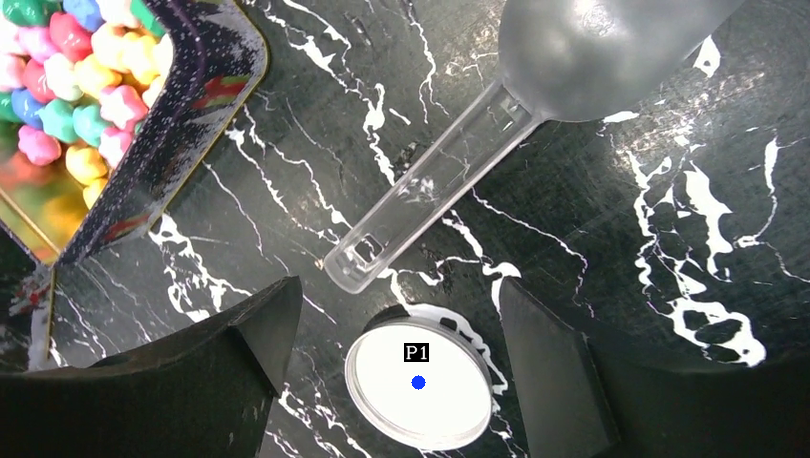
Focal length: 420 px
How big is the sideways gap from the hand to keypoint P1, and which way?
Right by 9 mm.

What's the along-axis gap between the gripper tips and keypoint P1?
Roughly 5 mm.

